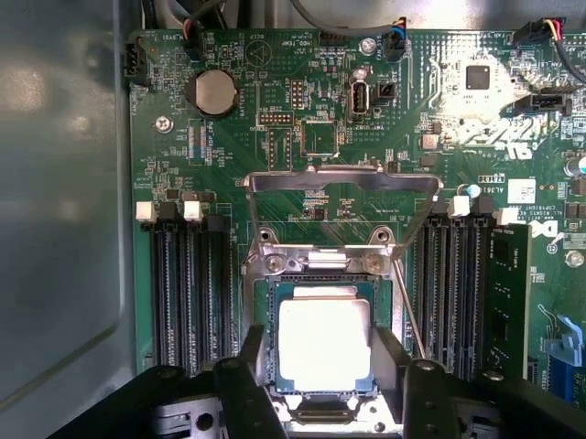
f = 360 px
Tell me how far into the scene the thin lever near x=412, y=320 sits, measured from the camera.
Answer:
~6.5 inches.
Distance of the cpu near x=322, y=334 from the lens?
Answer:
~6.6 inches.
Distance of the socket near x=263, y=306 from the lens?
Answer:
~6.8 inches.
what's the real distance the socket near x=263, y=306 to the thin lever near x=412, y=320
Answer:
~2.7 inches.
In the actual world, the cpu near x=322, y=334 is how far from pixel x=113, y=112?
Answer:
~5.5 inches.
camera to pixel x=504, y=225 distance pls
Answer:
~6.1 inches.
the depth at pixel x=113, y=112?
Answer:
~6.4 inches.
